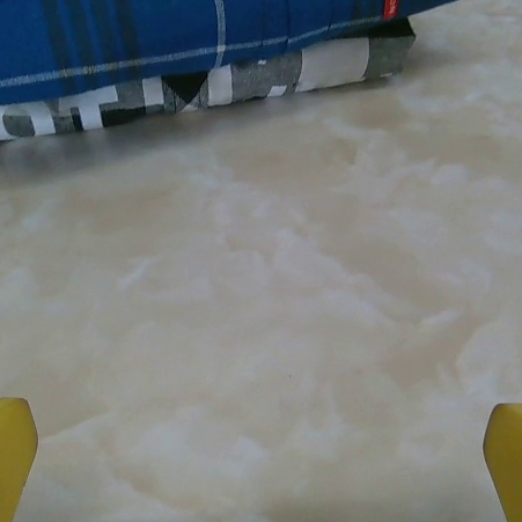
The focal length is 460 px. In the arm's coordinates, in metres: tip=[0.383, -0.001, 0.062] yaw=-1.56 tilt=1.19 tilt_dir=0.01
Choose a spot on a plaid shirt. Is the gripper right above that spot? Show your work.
Plaid shirt: at (182, 35)
Spot straight below the gripper: (255, 492)
Error right in the image ≈ -0.033 m
Error up in the image ≈ 0.160 m
Image right, in the arm's axes = (cos(yaw), sin(yaw)) = (cos(-1.56), sin(-1.56)) = (0.011, -1.000)
Image up, in the arm's axes = (-sin(yaw), cos(yaw)) = (1.000, 0.011)
Move = error right × image right + error up × image up = -0.033 × (0.011, -1.000) + 0.160 × (1.000, 0.011) = (0.160, 0.035) m
New position = tip + move = (0.383, -0.001) + (0.160, 0.035) = (0.543, 0.034) m
Length of the move = √(0.160² + 0.035²) = 0.164 m
Lined up (within 0.02 m)? 0.164 ≥ 0.02, so no
